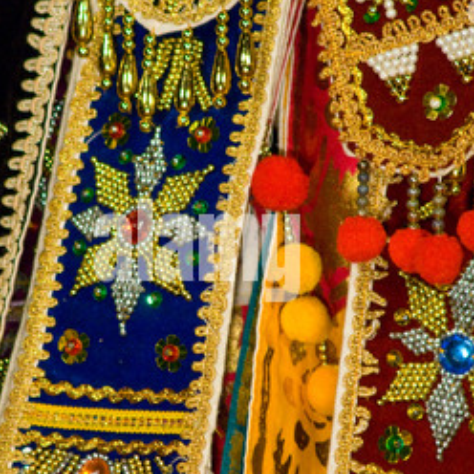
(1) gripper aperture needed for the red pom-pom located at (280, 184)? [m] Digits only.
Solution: 0.018
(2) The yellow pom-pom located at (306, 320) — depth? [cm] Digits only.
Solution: 53.0
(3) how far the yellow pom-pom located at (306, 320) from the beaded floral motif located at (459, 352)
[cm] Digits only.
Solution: 5.0
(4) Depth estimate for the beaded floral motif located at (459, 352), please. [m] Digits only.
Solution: 0.525
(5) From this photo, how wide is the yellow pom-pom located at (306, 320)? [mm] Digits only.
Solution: 17
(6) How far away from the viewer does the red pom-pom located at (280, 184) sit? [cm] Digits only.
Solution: 52.6
